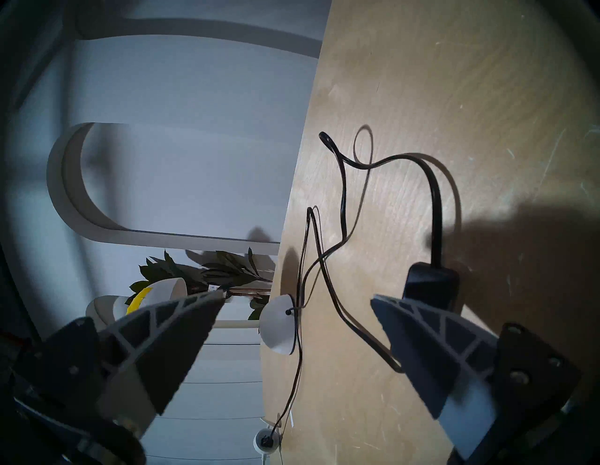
The distance from the camera to pixel (238, 153) is 1513 millimeters.
Between pixel (310, 38) and pixel (372, 420), the one closer to the camera is pixel (372, 420).
The distance from the camera to pixel (328, 407) is 249 millimeters.
In camera coordinates, pixel (298, 102) has a depth of 1279 millimeters.
The camera depth at pixel (333, 221) is 287 millimeters.
The distance between the camera and pixel (382, 82) comes out to 196 millimeters.
